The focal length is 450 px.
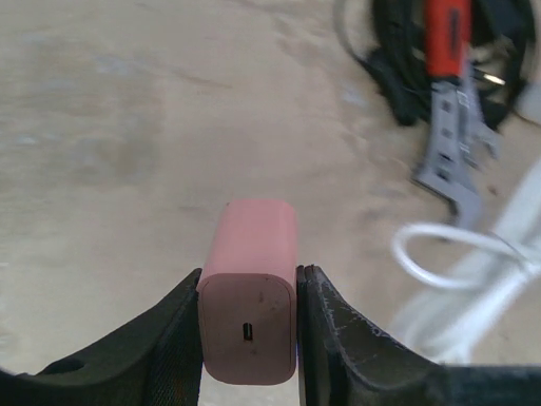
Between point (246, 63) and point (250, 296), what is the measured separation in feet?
0.687

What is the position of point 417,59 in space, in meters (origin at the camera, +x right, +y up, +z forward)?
(0.112, 0.110, 0.342)

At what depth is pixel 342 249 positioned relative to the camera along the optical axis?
0.319 m

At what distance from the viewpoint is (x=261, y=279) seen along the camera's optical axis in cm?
11.7

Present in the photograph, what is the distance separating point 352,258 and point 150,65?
0.609 ft

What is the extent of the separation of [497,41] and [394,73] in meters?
0.114

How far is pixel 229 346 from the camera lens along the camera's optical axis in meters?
0.125

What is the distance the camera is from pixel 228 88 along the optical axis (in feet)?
0.945

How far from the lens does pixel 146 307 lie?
262mm

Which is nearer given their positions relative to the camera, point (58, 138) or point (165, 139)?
point (58, 138)

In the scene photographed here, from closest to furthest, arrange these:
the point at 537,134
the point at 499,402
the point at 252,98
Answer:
the point at 499,402
the point at 252,98
the point at 537,134

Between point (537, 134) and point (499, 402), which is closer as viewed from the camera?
point (499, 402)

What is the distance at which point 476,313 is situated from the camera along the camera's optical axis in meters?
0.221

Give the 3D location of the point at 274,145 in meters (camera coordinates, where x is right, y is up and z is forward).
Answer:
(0.003, 0.038, 0.300)

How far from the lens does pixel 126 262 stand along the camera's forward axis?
0.258 meters

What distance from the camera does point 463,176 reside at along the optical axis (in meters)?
0.352

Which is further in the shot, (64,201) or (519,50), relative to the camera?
(519,50)

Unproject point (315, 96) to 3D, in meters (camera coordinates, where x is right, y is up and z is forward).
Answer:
(0.032, 0.074, 0.315)

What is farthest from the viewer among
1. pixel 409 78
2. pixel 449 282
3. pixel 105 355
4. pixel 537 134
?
pixel 537 134

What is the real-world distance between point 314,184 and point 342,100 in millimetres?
65

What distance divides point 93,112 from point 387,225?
214 mm

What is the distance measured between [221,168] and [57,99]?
3.90 inches

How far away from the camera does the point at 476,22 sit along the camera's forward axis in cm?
36.9
